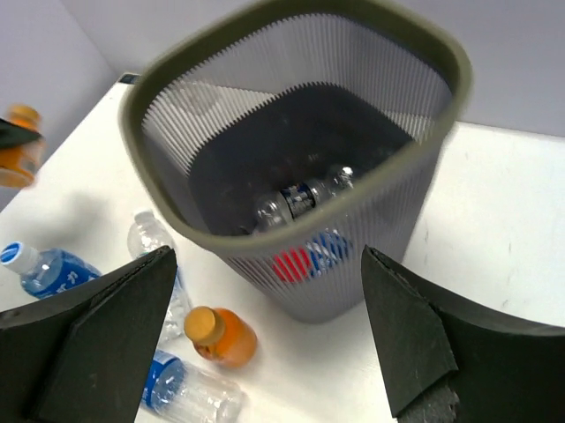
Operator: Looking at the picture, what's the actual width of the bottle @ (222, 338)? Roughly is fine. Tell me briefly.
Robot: The width of the bottle @ (222, 338) is 0.06 m.
